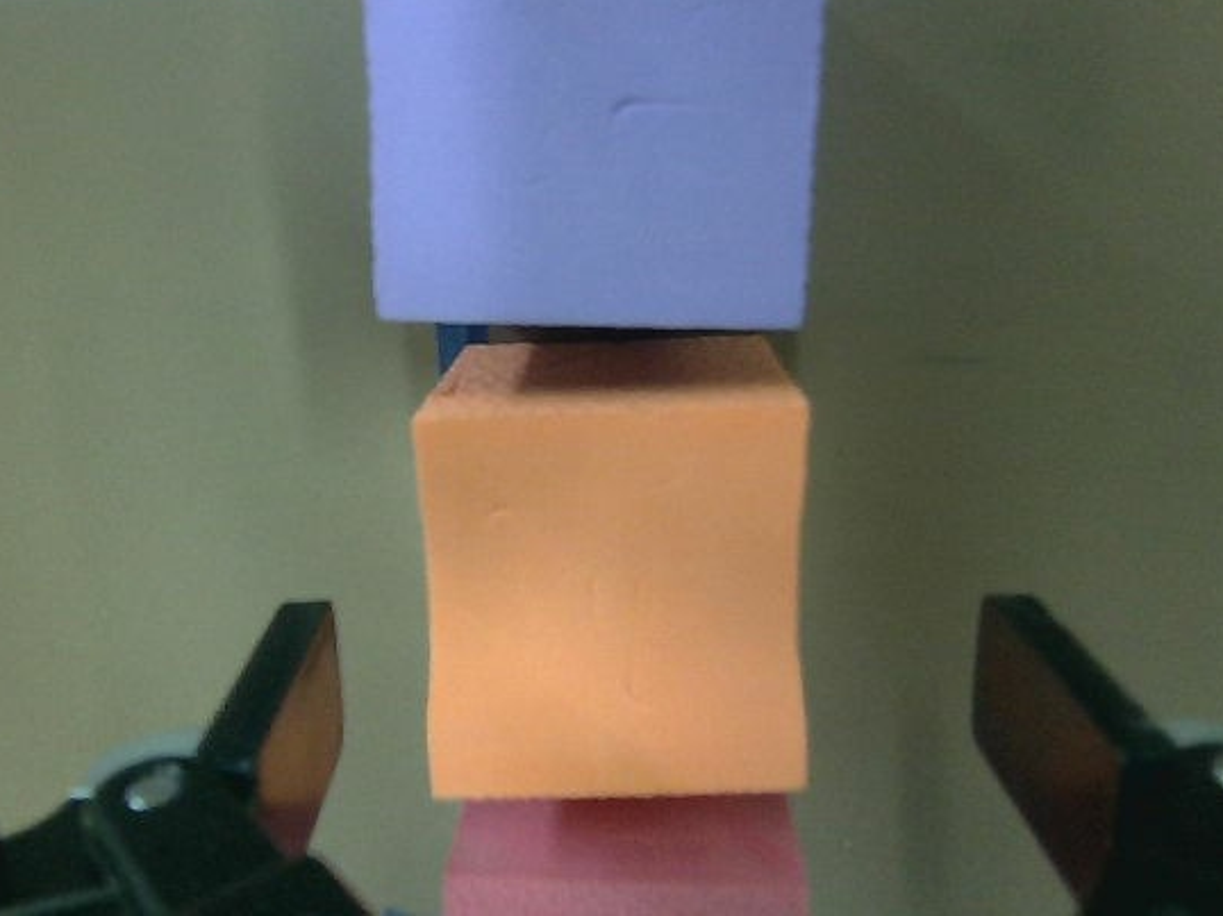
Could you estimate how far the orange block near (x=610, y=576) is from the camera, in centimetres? 15.6 cm
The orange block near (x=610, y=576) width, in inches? 2.1 in
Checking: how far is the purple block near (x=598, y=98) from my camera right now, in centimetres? 13.9 cm
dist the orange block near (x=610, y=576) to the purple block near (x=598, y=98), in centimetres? 6.8 cm
